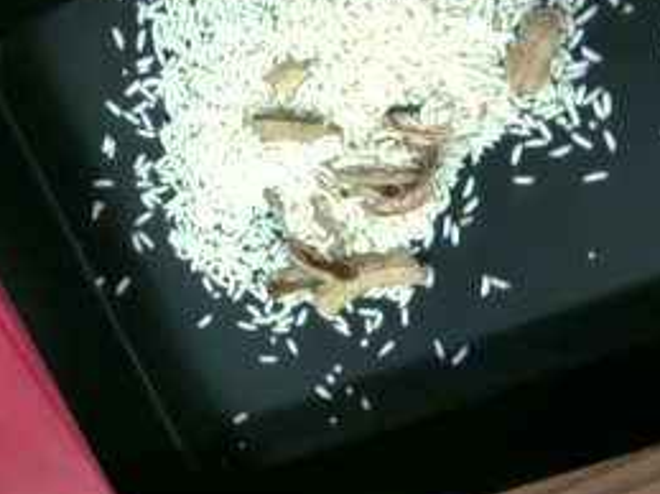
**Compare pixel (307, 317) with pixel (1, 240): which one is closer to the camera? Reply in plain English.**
Pixel (1, 240) sits closer.

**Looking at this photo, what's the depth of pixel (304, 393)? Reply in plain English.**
Estimated at 275 millimeters.

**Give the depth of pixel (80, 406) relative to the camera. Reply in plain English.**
It's about 242 millimeters away.

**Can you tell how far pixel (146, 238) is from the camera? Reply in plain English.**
Roughly 260 millimeters.

